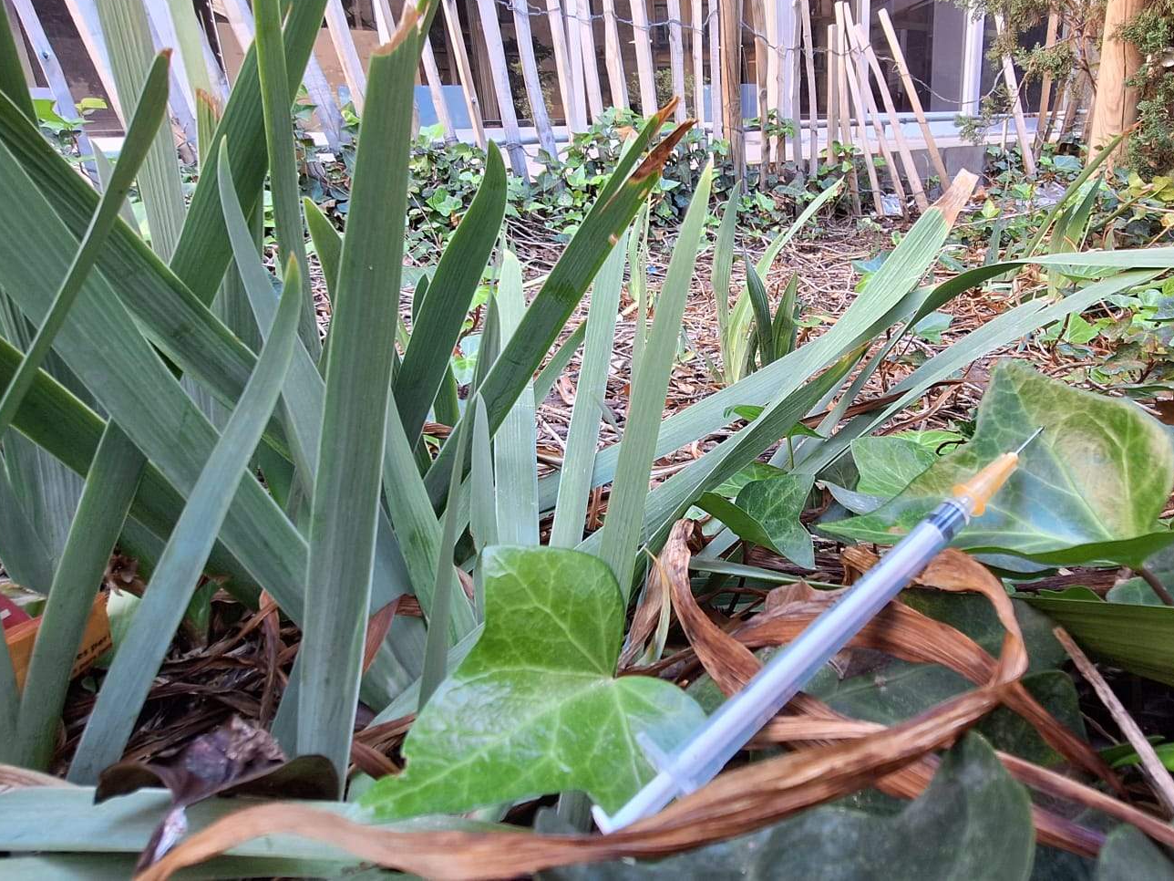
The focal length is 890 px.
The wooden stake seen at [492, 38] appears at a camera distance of 74.6 in.
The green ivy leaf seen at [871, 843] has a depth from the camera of 5.4 in.
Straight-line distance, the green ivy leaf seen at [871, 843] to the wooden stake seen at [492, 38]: 78.2 in.
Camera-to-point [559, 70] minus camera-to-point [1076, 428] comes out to 69.4 in.
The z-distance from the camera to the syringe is 6.6 in.
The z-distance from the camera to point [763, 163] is 79.8 in.
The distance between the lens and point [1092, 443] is 8.1 in.
